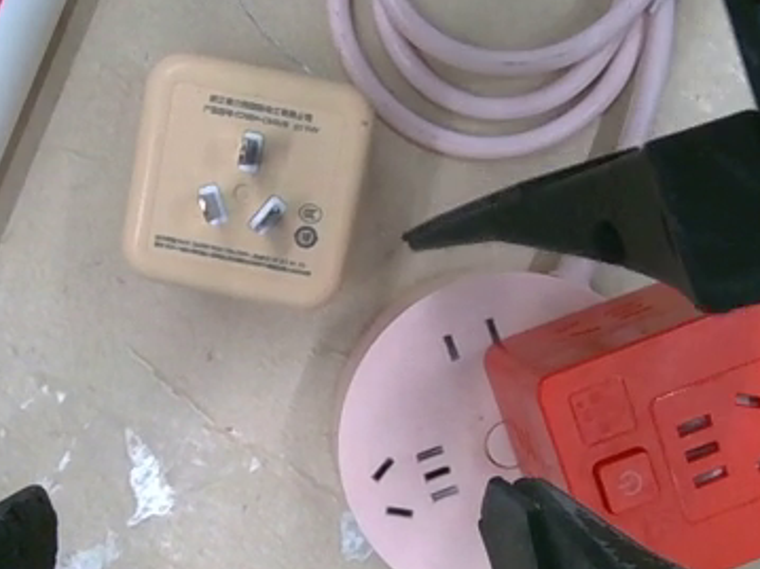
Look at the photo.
- object width the beige square plug block (inches): 2
- depth reading for the beige square plug block (inches): 9
- Euclidean the beige square plug block located at 257,136–the round pink socket located at 424,443 (inches): 4
